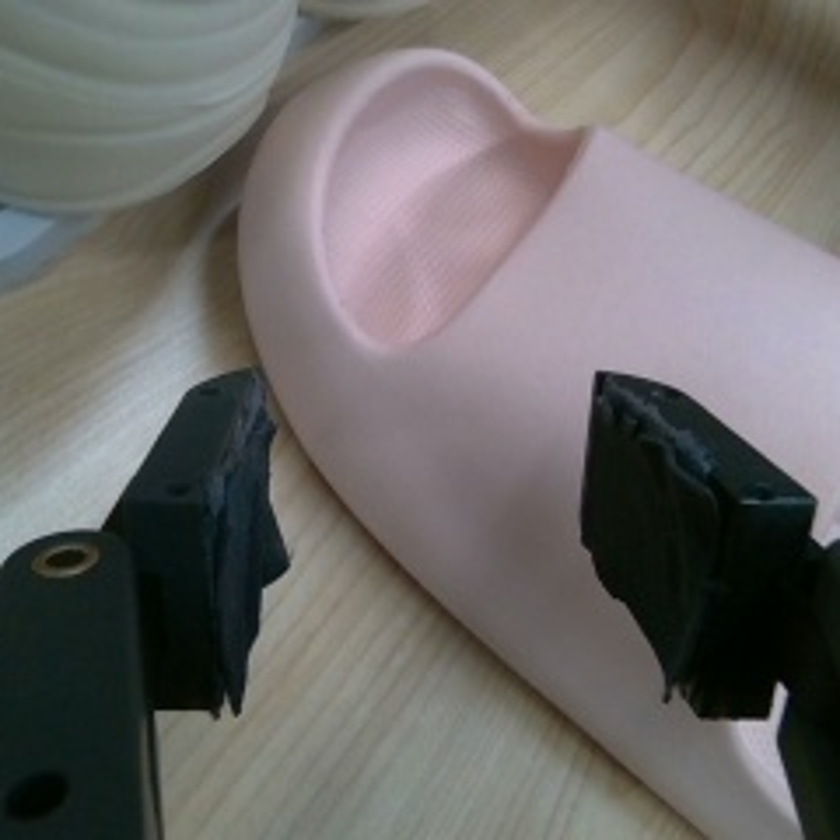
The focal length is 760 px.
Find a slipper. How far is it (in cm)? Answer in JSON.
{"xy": [432, 208], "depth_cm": 18.6}
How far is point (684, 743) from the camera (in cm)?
15.3
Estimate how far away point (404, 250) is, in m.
0.181
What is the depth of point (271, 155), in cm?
16.2
